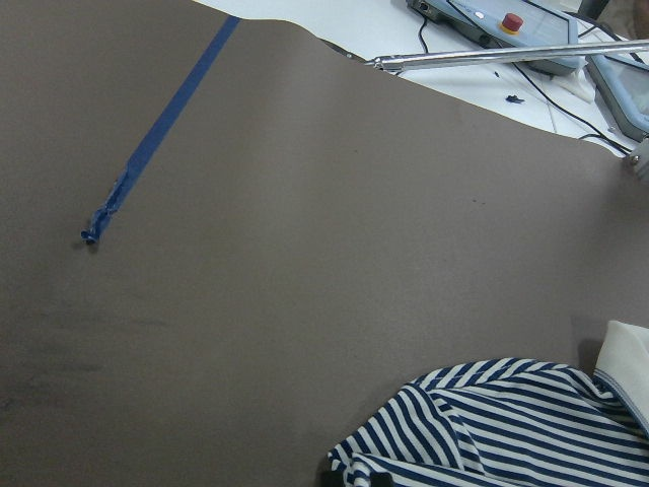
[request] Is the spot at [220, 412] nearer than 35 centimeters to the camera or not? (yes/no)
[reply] Yes.
